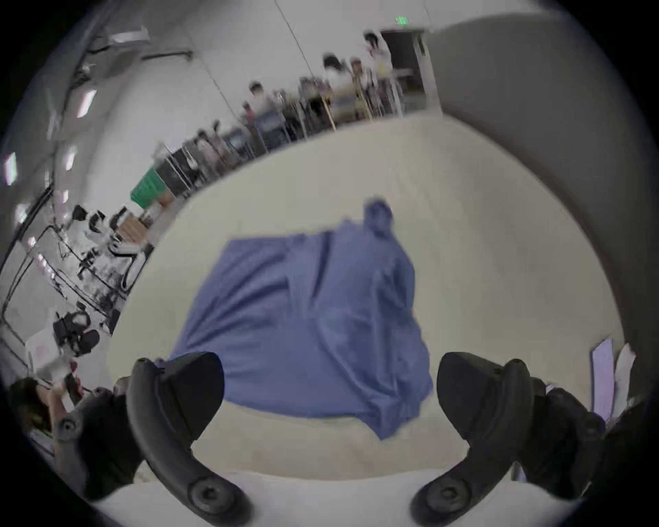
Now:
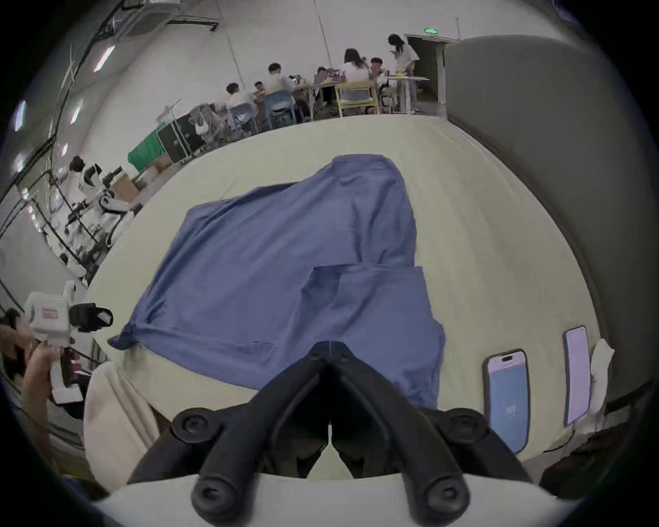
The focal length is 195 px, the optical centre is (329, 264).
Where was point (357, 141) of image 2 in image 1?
[358, 159]
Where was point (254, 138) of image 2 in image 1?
[254, 165]
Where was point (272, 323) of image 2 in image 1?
[309, 390]
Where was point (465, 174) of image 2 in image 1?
[479, 182]
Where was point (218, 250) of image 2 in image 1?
[238, 309]
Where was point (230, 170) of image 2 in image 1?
[233, 208]
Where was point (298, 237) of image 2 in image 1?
[319, 291]
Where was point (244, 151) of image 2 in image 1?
[244, 184]
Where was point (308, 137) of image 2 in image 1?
[306, 160]
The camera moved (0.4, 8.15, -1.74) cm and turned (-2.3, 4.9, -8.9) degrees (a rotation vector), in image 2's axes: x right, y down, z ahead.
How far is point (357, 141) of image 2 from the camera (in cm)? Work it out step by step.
Same point in image 1: (358, 159)
Lens distortion: too large to triangulate
Estimated depth ~ 65.0 cm
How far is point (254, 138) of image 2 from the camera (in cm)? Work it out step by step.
Same point in image 1: (254, 165)
Lens distortion: too large to triangulate
Estimated depth ~ 107.9 cm
